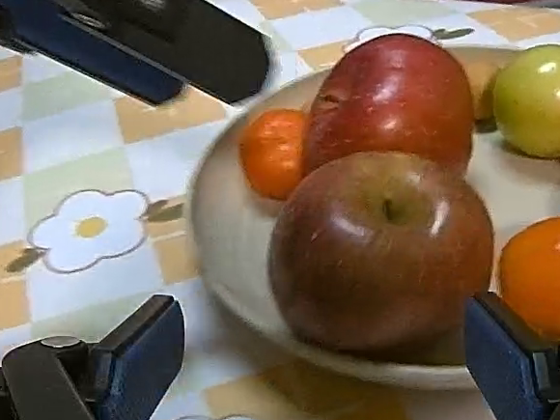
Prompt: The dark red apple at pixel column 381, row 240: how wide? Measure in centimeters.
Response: 6.4 cm

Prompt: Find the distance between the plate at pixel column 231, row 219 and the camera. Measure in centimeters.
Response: 27.6 cm

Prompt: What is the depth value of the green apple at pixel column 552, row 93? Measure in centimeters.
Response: 27.3 cm

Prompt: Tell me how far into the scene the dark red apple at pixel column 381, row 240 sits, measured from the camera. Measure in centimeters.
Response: 19.0 cm

